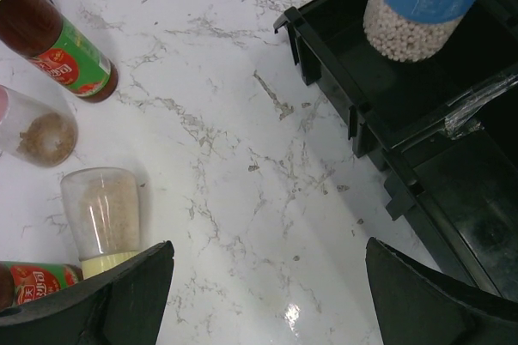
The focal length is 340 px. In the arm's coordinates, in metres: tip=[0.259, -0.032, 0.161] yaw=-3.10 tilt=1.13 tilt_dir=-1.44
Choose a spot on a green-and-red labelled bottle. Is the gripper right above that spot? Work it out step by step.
Green-and-red labelled bottle: pixel (31, 26)
Spot straight below the gripper: (306, 269)
Offset right in the image ≈ -0.204 m
Offset up in the image ≈ 0.192 m
Image right, in the arm's axes = (cos(yaw), sin(yaw)) = (cos(-3.10), sin(-3.10)) = (-0.999, -0.042)
Image up, in the arm's axes = (-sin(yaw), cos(yaw)) = (0.042, -0.999)
Move = offset right * image right + offset up * image up = -0.204 * (-0.999, -0.042) + 0.192 * (0.042, -0.999) = (0.212, -0.183) m
Goal = tip + move = (0.259, -0.032) + (0.212, -0.183) = (0.471, -0.215) m
Distance to move = sqrt(0.212^2 + (-0.183)^2) = 0.280 m
Lined up (within 0.02 m)? 0.280 >= 0.02, so no
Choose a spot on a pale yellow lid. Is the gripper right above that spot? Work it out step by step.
Pale yellow lid: pixel (94, 266)
Spot straight below the gripper: (306, 269)
Offset right in the image ≈ -0.172 m
Offset up in the image ≈ 0.003 m
Image right, in the arm's axes = (cos(yaw), sin(yaw)) = (cos(-3.10), sin(-3.10)) = (-0.999, -0.042)
Image up, in the arm's axes = (-sin(yaw), cos(yaw)) = (0.042, -0.999)
Move = offset right * image right + offset up * image up = -0.172 * (-0.999, -0.042) + 0.003 * (0.042, -0.999) = (0.172, 0.004) m
Goal = tip + move = (0.259, -0.032) + (0.172, 0.004) = (0.431, -0.028) m
Distance to move = sqrt(0.172^2 + 0.004^2) = 0.172 m
Lined up (within 0.02 m)? 0.172 >= 0.02, so no
